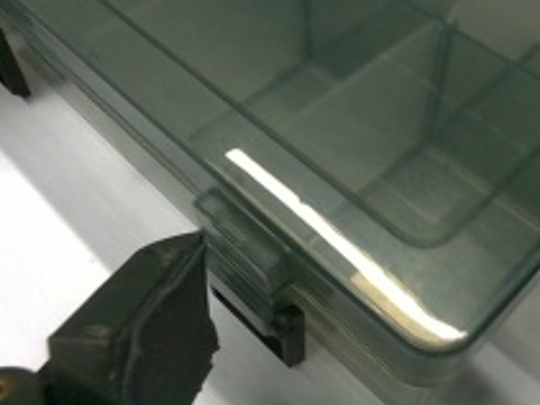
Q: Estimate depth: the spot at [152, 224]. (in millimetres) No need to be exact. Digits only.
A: 150
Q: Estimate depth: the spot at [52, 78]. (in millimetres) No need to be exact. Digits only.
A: 168
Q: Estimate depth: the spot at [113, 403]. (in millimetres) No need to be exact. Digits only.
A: 63
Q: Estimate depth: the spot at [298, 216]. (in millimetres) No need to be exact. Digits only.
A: 93
